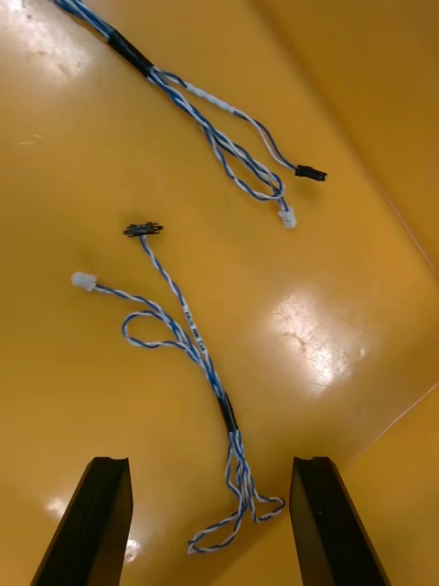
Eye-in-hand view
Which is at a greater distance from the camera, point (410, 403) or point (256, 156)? point (410, 403)
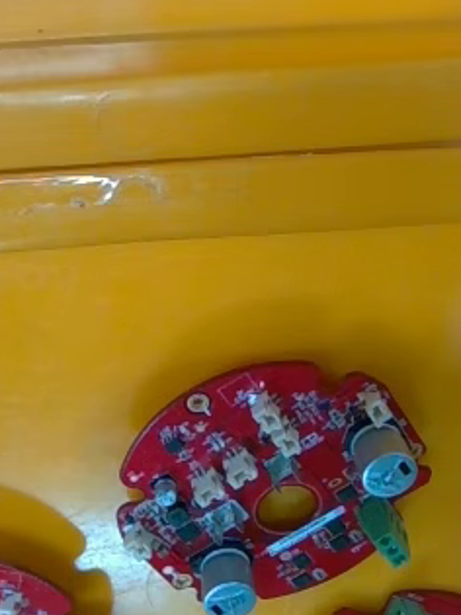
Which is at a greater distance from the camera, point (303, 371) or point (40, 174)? point (303, 371)
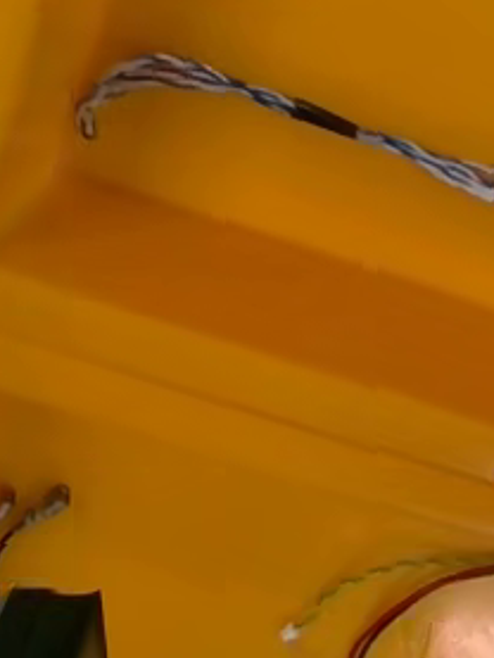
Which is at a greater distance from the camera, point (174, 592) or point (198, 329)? point (174, 592)
